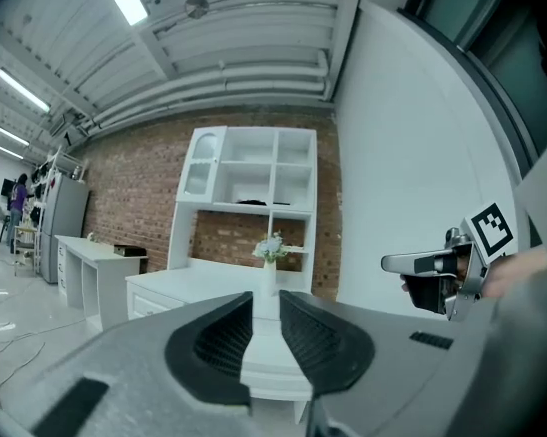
- Measure the straight-line distance from the point at (306, 187) to the point at (188, 229). Give it in feet. Roughly is fine. Use a full sentence.
- The actual distance between the point at (306, 187) and the point at (188, 229) is close to 3 feet.
- Measure the straight-line distance from the point at (315, 107) to the point at (164, 117). Give it in feet. Roughly is fine. Use a full sentence.
- The actual distance between the point at (315, 107) and the point at (164, 117) is close to 6 feet.
- Measure the straight-line distance from the point at (252, 108) to the point at (253, 79). Give it in feet. Roughly is fine. Use a full sentence.
- The actual distance between the point at (252, 108) and the point at (253, 79) is close to 1 foot.
- Is the point at (188, 229) at less than 5 feet from the camera? (Y/N)
- Y
- please estimate depth for the point at (306, 187)
Give it in feet. Roughly is fine. Use a full sentence.
- In camera coordinates, the point at (306, 187) has a depth of 4 feet.
